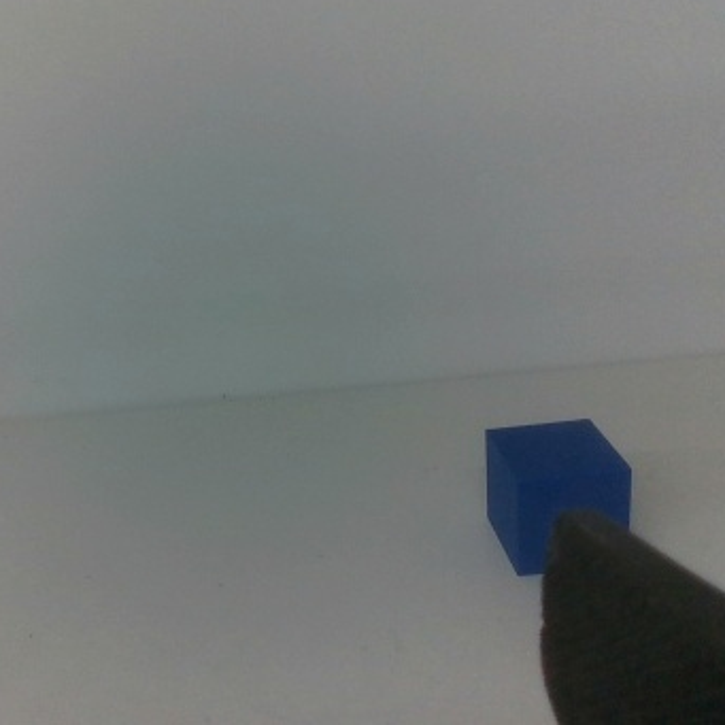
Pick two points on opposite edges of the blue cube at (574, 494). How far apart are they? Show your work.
Real size ~ 6.6 cm
Opposite edges: (488, 504), (630, 489)
Size in pixels = sqrt((630 - 488)**2 + (504 - 489)**2) = 143 px
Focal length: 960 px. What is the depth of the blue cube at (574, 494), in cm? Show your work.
Depth = focal length * real size / size in pixels = 960 * 6.6 / 143 = 44.3 cm
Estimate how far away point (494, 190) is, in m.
0.61
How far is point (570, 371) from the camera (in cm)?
64.4
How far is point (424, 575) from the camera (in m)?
0.46
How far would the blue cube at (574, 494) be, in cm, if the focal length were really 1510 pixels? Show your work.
Depth = focal length * real size / size in pixels = 1510 * 6.6 / 143 = 69.7 cm
